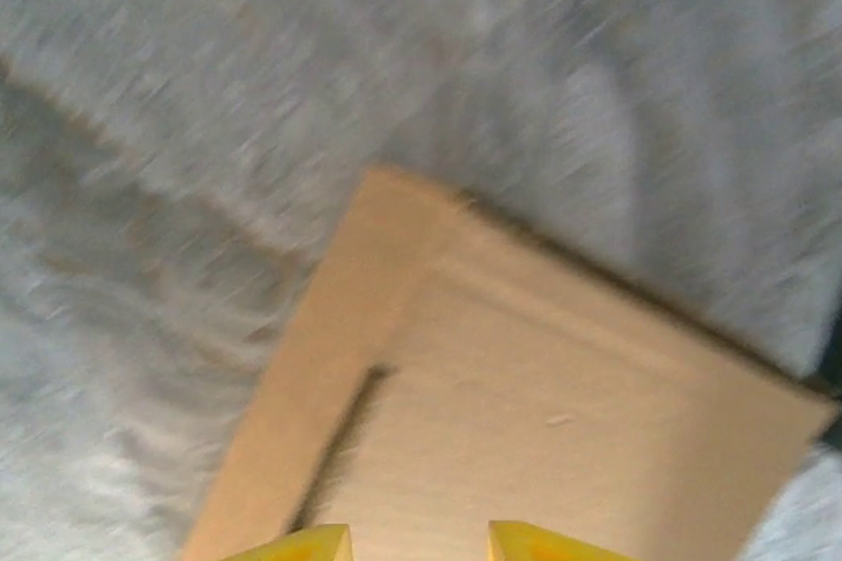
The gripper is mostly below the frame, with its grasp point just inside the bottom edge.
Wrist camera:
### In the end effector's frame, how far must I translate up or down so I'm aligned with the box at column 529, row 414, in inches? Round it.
2 in down

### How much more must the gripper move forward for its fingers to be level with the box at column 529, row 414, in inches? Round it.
about 4 in

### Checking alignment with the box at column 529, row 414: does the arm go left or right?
right

